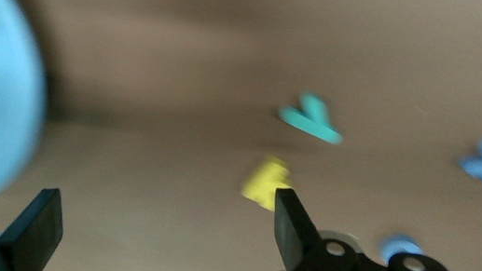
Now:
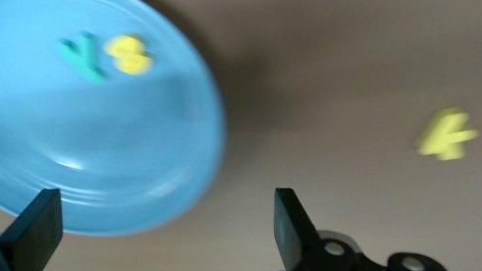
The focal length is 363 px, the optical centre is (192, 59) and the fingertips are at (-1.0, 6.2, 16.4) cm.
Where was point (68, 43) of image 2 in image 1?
out of view
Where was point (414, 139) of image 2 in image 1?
[241, 178]
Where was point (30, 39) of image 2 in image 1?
out of view
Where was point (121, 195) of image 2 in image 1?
out of view
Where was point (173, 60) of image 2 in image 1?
[11, 37]
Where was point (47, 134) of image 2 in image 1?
out of view
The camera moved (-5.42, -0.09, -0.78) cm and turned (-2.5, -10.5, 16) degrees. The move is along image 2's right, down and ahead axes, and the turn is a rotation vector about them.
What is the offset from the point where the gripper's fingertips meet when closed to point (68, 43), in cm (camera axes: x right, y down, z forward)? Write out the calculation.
Match in image 1: out of view, so can't triangulate
Estimated depth ≈ 22.1 cm
Right of the camera = (x - centre x) × depth / focal length = (68 - 192) × 22.1 / 363 = -7.5 cm
Down from the camera = (y - centre y) × depth / focal length = (43 - 59) × 22.1 / 363 = -1.0 cm
Offset = (right, down, depth) - fingertips = (-7.5, -1.0, 22.1) - (-1.0, 6.2, 16.4) = (-6.5, -7.2, 5.7) cm
Would the fingertips close on that exact spot? no
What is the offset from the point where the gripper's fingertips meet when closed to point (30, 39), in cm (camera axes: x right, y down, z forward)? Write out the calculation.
Match in image 1: out of view, so can't triangulate
Estimated depth ≈ 22.2 cm
Right of the camera = (x - centre x) × depth / focal length = (30 - 192) × 22.2 / 363 = -9.9 cm
Down from the camera = (y - centre y) × depth / focal length = (39 - 59) × 22.2 / 363 = -1.2 cm
Offset = (right, down, depth) - fingertips = (-9.9, -1.2, 22.2) - (-1.0, 6.2, 16.4) = (-8.9, -7.4, 5.8) cm
Would the fingertips close on that exact spot? no
